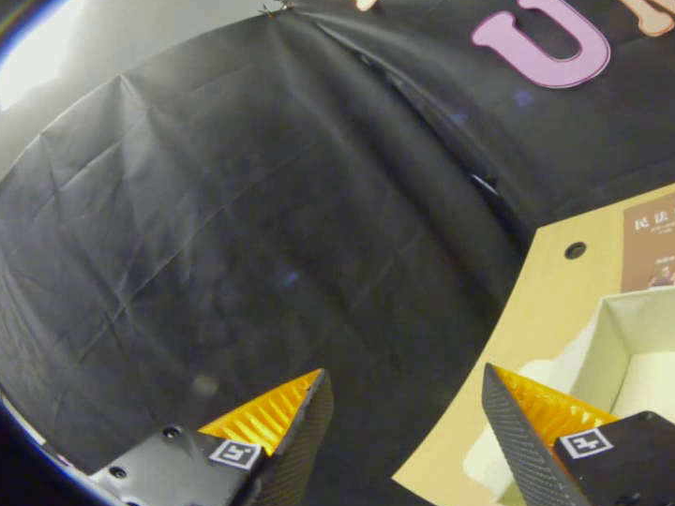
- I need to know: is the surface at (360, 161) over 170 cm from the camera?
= no
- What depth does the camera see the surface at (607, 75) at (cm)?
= 40.0
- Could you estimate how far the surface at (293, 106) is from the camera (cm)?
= 87.3
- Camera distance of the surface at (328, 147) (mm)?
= 867
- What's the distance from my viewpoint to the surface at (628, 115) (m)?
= 0.425
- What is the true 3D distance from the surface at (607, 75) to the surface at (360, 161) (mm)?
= 762
